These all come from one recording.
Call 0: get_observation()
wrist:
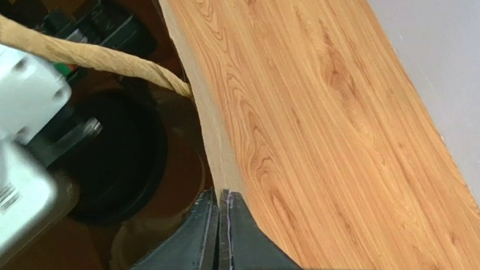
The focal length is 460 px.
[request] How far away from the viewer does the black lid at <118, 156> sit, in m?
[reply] 0.253
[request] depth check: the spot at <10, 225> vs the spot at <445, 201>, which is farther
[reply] spot at <445, 201>
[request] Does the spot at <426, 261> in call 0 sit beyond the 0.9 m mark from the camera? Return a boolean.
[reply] false
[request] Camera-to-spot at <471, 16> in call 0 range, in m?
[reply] 0.654
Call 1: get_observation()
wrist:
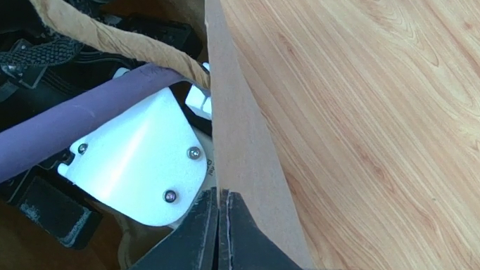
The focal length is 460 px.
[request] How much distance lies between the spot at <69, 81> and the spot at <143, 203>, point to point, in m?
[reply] 0.072
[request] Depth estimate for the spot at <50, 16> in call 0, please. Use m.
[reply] 0.170
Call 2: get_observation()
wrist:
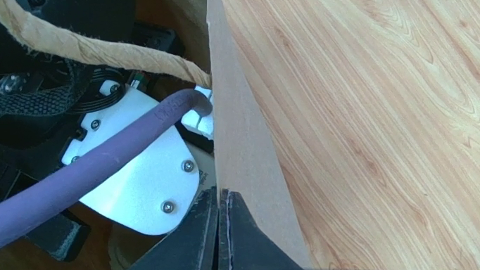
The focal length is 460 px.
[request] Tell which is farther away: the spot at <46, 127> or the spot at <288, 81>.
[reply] spot at <288, 81>
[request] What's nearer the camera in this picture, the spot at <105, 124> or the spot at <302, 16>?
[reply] spot at <105, 124>
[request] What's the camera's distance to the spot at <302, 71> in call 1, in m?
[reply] 0.455
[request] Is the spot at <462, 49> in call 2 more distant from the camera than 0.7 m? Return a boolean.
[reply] false
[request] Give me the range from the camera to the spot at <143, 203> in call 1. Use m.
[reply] 0.183
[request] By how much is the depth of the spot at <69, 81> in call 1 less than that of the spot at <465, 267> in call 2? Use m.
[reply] 0.211
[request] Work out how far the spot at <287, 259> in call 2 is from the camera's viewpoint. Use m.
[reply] 0.089
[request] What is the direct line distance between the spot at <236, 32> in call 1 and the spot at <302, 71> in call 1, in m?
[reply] 0.078
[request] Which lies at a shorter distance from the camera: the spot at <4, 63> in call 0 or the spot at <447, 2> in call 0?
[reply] spot at <4, 63> in call 0
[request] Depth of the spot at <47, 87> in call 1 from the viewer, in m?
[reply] 0.202
